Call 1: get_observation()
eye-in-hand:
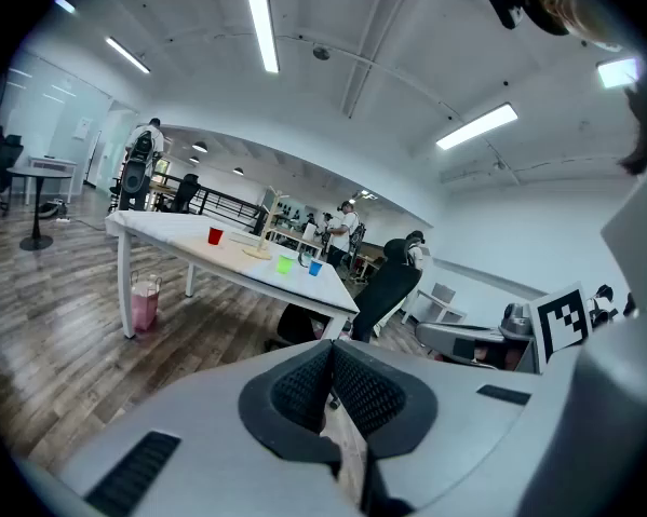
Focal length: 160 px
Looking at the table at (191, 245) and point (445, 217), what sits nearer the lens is the table at (191, 245).
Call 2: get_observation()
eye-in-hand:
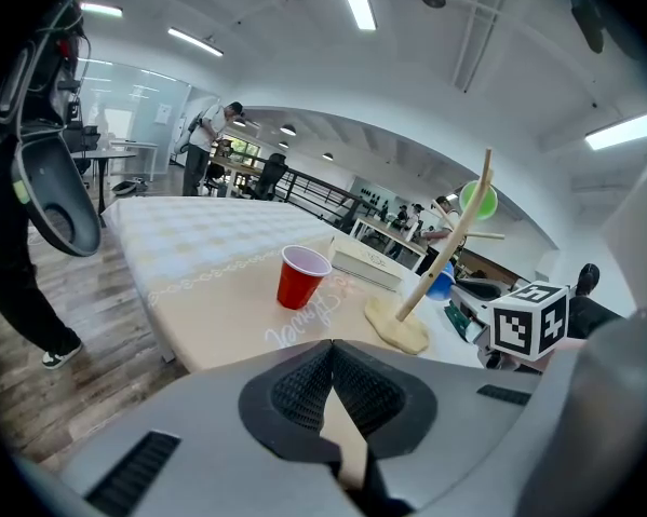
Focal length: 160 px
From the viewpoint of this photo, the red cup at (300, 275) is 0.20 meters away.
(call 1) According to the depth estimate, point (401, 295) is 0.84 meters from the camera.
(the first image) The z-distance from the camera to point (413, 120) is 2.30 meters.
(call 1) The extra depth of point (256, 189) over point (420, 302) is 1.46 meters.
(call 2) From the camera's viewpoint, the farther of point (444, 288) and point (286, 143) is point (286, 143).
